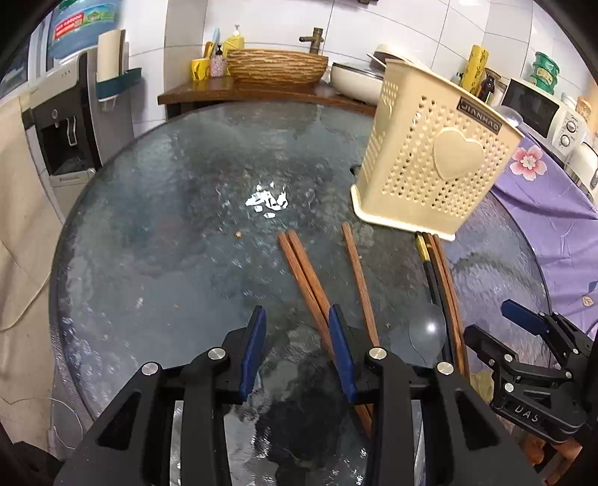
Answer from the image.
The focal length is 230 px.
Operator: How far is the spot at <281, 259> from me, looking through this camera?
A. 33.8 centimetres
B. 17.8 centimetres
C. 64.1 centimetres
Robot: B
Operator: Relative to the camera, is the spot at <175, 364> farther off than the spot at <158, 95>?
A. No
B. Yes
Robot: A
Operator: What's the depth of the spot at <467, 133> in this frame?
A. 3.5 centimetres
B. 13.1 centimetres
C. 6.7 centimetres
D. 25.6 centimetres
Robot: B
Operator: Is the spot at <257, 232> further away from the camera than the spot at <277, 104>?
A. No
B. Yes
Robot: A
